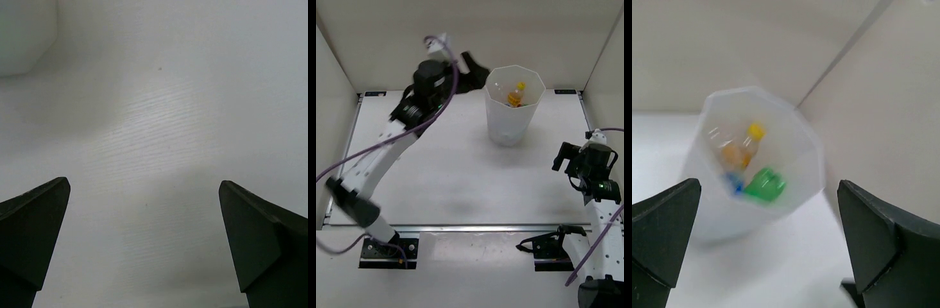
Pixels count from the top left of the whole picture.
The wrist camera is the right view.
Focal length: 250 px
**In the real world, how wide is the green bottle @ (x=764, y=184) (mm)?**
60mm

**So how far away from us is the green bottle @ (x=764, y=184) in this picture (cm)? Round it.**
49cm

